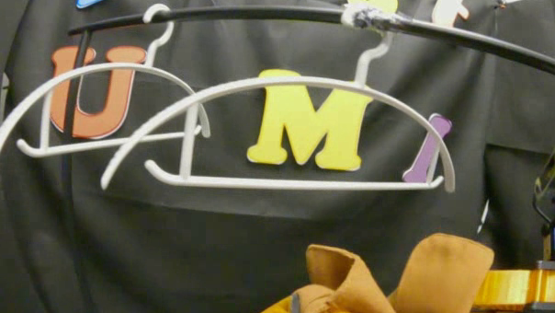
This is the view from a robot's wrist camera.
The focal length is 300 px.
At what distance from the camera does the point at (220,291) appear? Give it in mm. 790 millimeters from the camera.
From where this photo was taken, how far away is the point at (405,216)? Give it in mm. Around 841 millimeters.
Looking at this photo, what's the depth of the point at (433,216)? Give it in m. The depth is 0.855 meters.
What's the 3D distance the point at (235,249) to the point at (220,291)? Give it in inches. About 7.1 inches, straight-line.
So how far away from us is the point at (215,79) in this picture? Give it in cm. That's 70.7 centimeters.
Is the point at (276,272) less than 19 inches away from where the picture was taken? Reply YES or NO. NO
